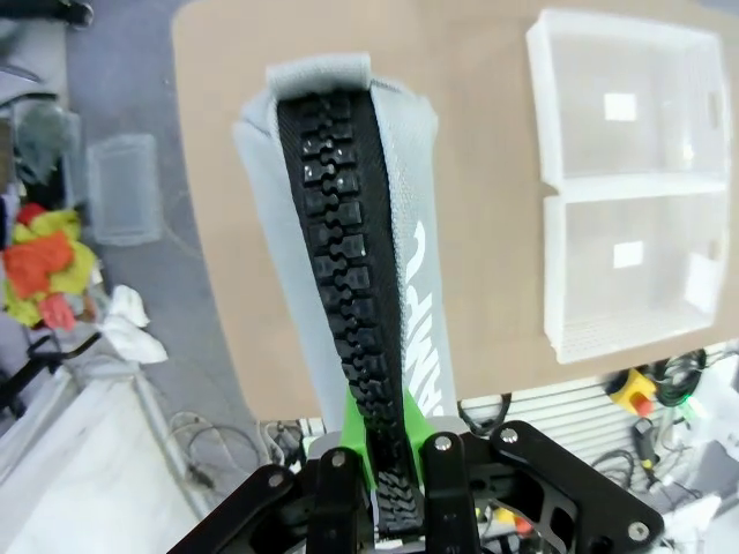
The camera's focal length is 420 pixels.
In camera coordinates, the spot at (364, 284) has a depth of 10.4 centimeters.
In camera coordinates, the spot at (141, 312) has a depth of 135.2 centimeters.
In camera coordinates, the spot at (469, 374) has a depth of 59.2 centimeters.
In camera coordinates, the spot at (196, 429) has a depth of 150.6 centimeters.
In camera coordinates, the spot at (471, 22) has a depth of 43.3 centimeters.
